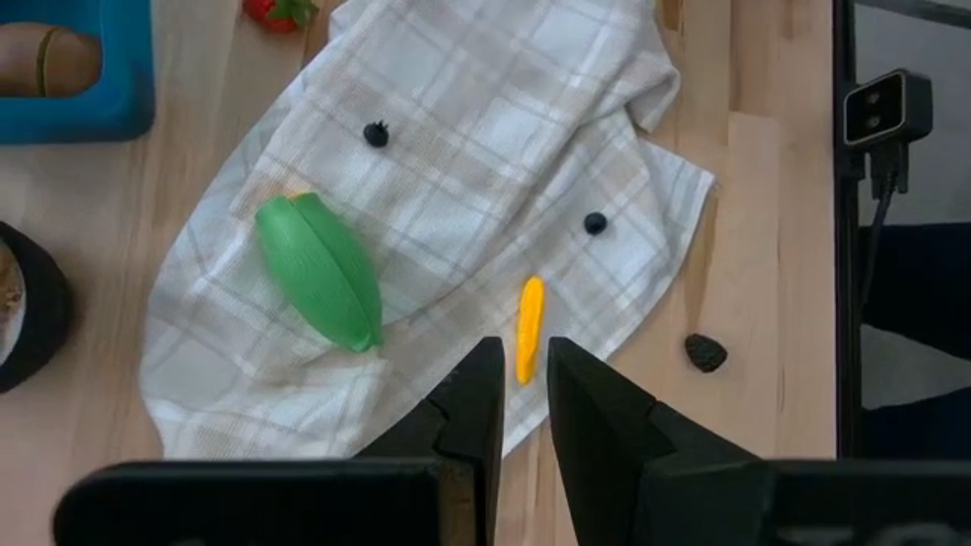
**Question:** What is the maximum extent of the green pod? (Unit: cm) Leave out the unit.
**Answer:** 9.2

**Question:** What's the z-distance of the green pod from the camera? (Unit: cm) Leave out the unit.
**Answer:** 24.1

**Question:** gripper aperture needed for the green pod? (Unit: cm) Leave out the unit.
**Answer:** 4.6

